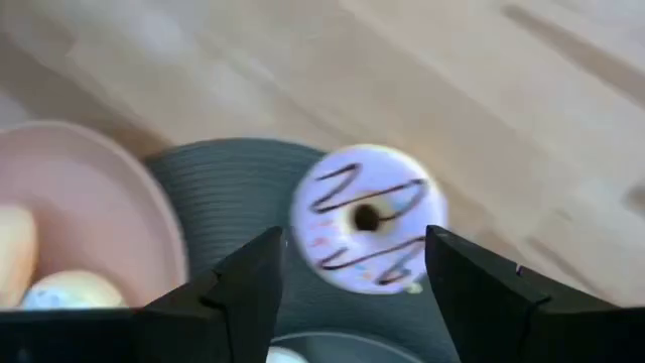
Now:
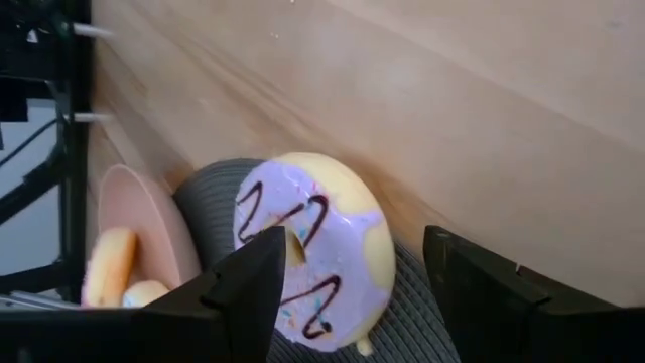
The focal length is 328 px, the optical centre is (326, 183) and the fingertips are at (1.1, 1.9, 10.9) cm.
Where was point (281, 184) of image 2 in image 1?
[385, 167]
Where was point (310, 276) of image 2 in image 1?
[398, 237]
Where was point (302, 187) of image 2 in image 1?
[405, 171]
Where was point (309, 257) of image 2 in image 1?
[401, 223]
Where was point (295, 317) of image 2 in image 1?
[372, 270]
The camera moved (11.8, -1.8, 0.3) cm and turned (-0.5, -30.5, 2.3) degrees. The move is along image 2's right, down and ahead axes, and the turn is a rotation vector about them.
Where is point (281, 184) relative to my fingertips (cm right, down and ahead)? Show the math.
Match in image 1: (385, 167)
Lens distortion: small
Without the rotation = (385, 167) rotated by (0.5, 30.5, -2.3) degrees = (607, 152)
Shift in x = 607 − 281 = 326 px
Pixels from centre = 607 − 326 = 281 px
Depth = (focal length × move right − pixels from centre × move ahead) ÷ shift = (328 × 11.8 − 281 × 0.3) ÷ 326 = (3870.4 − 84.3) ÷ 326 = 3786.1 ÷ 326 = 11.6 cm
Right of the camera = (x − centre x) × depth ÷ focal length = (281 − 326) × 11.6 ÷ 328 = -1.6 cm
Down from the camera = (y − centre y) × depth ÷ focal length = (184 − 183) × 11.6 ÷ 328 = 0.0 cm
Offset = (right, down, depth) − fingertips = (-1.6, 0.0, 11.6) − (1.1, 1.9, 10.9) = (-2.7, -1.9, 0.7) cm
Between the fingers? maybe
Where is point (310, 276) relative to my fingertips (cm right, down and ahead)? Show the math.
Match in image 1: (398, 237)
Lens distortion: small
Without the rotation = (398, 237) rotated by (0.5, 30.5, -2.3) degrees = (633, 243)
Shift in x = 633 − 310 = 323 px
Pixels from centre = 633 − 326 = 307 px
Depth = (focal length × move right − pixels from centre × move ahead) ÷ shift = (328 × 11.8 − 307 × 0.3) ÷ 323 = (3870.4 − 92.1) ÷ 323 = 3778.3 ÷ 323 = 11.7 cm
Right of the camera = (x − centre x) × depth ÷ focal length = (310 − 326) × 11.7 ÷ 328 = -0.6 cm
Down from the camera = (y − centre y) × depth ÷ focal length = (276 − 183) × 11.7 ÷ 328 = 3.3 cm
Offset = (right, down, depth) − fingertips = (-0.6, 3.3, 11.7) − (1.1, 1.9, 10.9) = (-1.7, 1.4, 0.8) cm
Between the fingers? maybe
